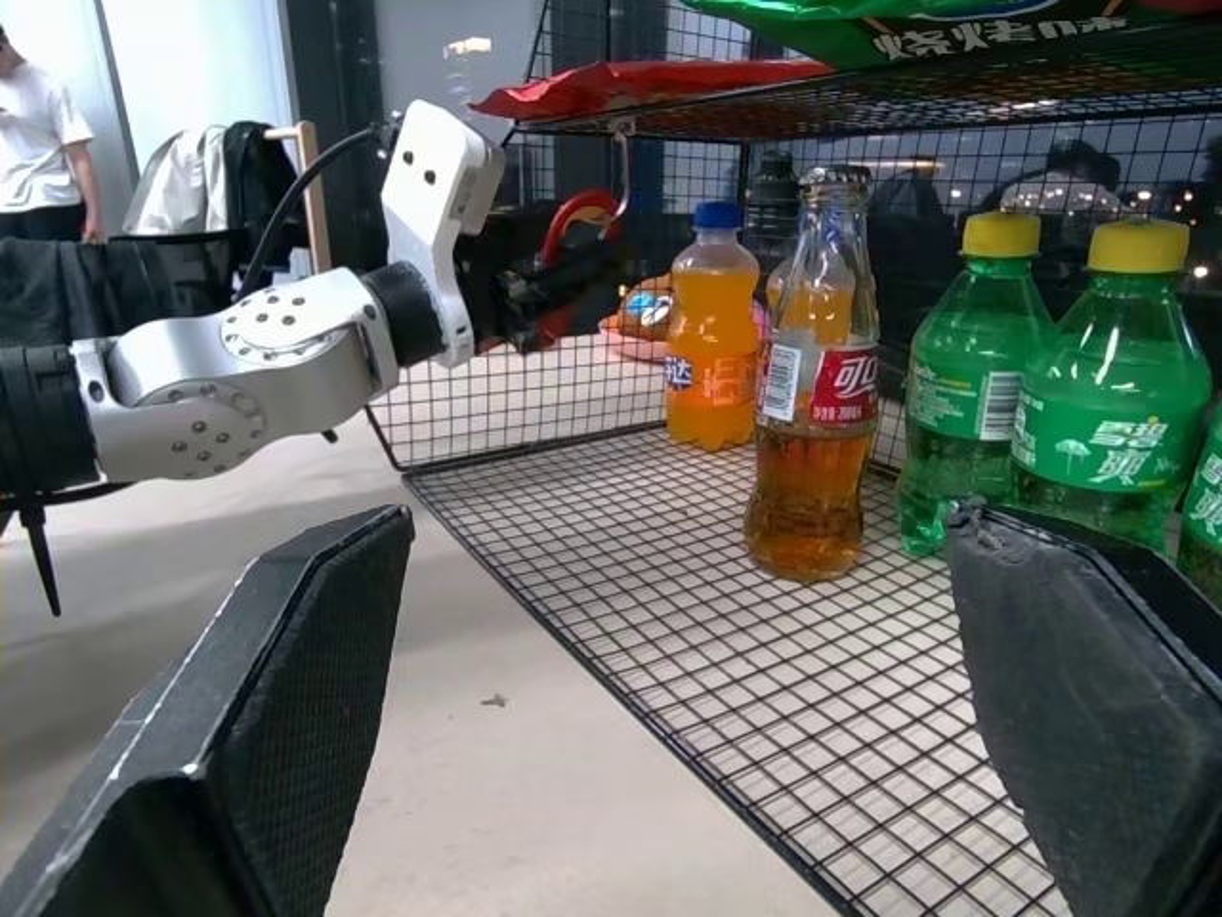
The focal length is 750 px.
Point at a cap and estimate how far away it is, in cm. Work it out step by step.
Position in the image: (1131, 247)
Edges: (1138, 220), (1138, 272)
Size in pixels = 272 − 220 = 52 px
Physical size ≈ 1.8 cm
Distance from the camera = focal length × physical size ÷ size in pixels = 750 × 1.8 ÷ 52 = 26.0 cm
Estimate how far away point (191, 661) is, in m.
0.06
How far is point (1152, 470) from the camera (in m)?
0.27
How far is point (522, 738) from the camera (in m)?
0.25
